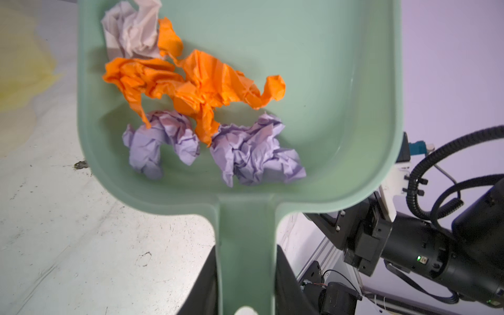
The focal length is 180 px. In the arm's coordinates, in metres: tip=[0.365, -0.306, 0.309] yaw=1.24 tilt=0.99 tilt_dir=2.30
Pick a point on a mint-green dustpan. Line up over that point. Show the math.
Mint-green dustpan: at (327, 95)
Where the gripper would land: (146, 235)
Gap right in the picture: about 0.020 m
Gap up in the picture: about 0.077 m
Picture right, in the arm's axes = (cos(yaw), sin(yaw)) = (cos(1.24), sin(1.24)) = (0.325, 0.946)
Picture up, in the arm's axes = (-sin(yaw), cos(yaw)) = (-0.946, 0.325)
Move = gap right * picture right + gap up * picture up = 0.020 * (0.325, 0.946) + 0.077 * (-0.946, 0.325) = (-0.066, 0.044) m
New position = tip + move = (0.365, -0.306) + (-0.066, 0.044) = (0.299, -0.262) m
Distance to move = sqrt((-0.066)^2 + 0.044^2) = 0.079 m
Already lined up (within 0.02 m)? 0.079 >= 0.02, so no
